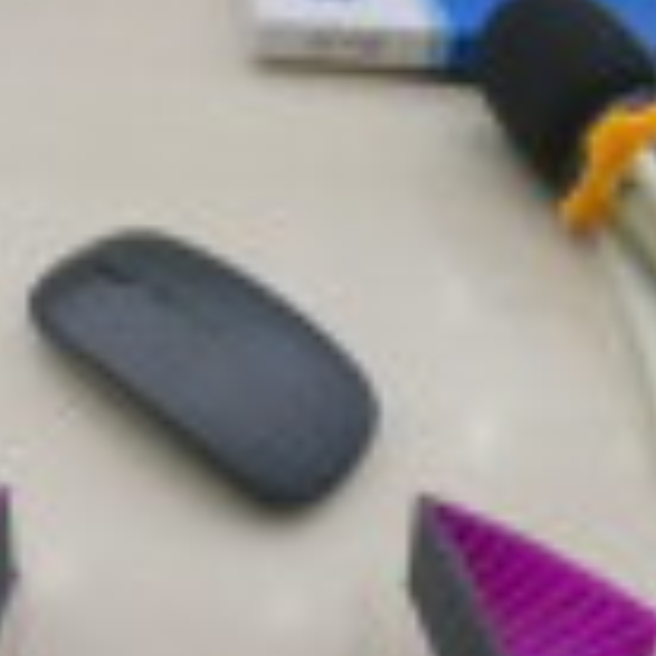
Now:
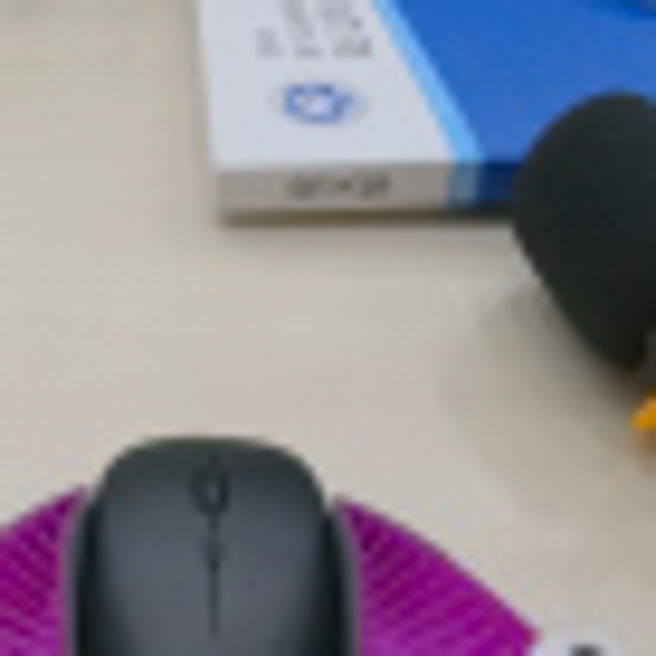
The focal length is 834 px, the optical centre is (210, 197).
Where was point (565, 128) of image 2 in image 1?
[510, 3]
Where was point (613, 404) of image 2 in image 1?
[546, 206]
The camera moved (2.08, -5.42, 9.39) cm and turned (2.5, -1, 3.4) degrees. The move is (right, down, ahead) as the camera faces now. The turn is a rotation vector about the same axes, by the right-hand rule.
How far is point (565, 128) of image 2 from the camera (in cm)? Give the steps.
In image 1: (510, 3)
Lens distortion: too large to triangulate
Depth ≈ 23.5 cm
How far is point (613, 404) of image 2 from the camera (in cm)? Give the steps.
In image 1: (546, 206)
Lens distortion: too large to triangulate
Depth ≈ 23.3 cm
